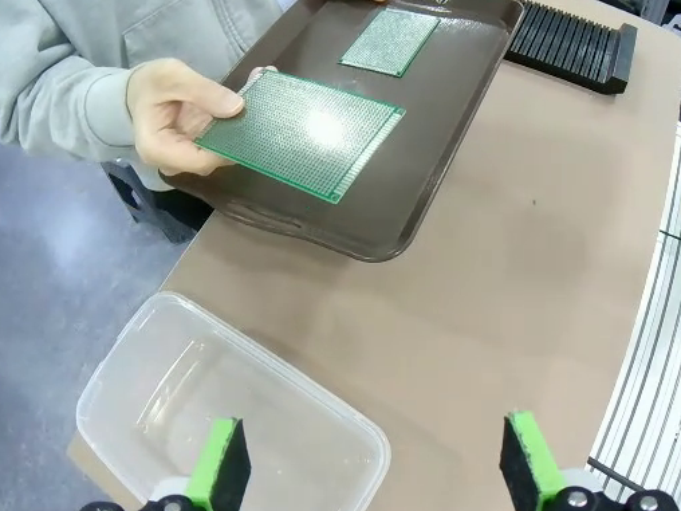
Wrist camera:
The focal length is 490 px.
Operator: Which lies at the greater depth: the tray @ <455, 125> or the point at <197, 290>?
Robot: point at <197, 290>
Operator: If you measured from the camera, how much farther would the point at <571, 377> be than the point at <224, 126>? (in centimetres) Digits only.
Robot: 10.7
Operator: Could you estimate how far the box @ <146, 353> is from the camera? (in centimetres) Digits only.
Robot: 54.5
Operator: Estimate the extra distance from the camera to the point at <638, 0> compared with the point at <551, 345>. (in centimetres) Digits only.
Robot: 141.5
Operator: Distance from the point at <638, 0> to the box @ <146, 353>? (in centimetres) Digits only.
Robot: 270.4
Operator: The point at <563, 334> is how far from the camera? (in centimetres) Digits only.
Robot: 54.0
